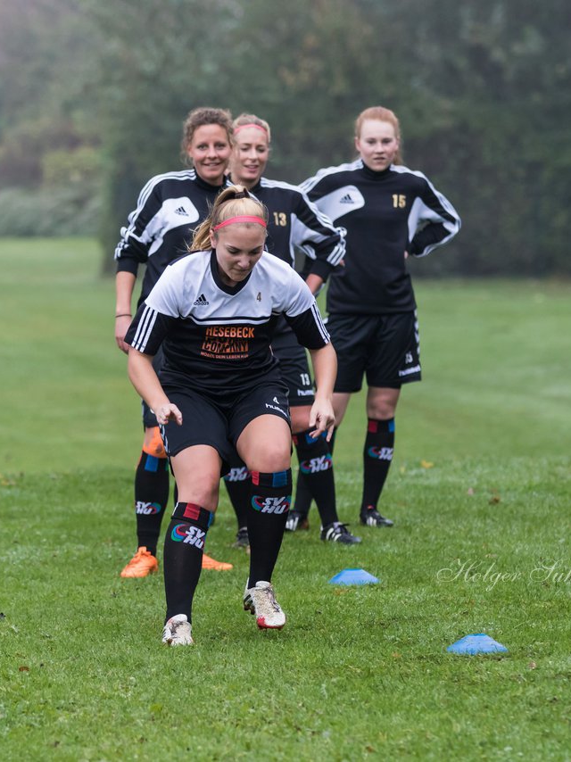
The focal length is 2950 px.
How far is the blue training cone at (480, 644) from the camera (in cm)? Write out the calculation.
Edges: (446, 650), (504, 646)
True span ≈ 22.0 cm
Span in pixels = √((504 − 446)² + (650 − 646)²) = 58 px
Distance from the camera = focal length × true span / span in pixels = 2950 × 22.0 / 58 = 1119.0 cm
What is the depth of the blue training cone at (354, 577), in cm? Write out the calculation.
Edges: (328, 582), (379, 580)
True span ≈ 23.3 cm
Span in pixels = √((379 − 328)² + (582 − 580)²) = 51 px
Distance from the camera = focal length × true span / span in pixels = 2950 × 23.3 / 51 = 1347.7 cm
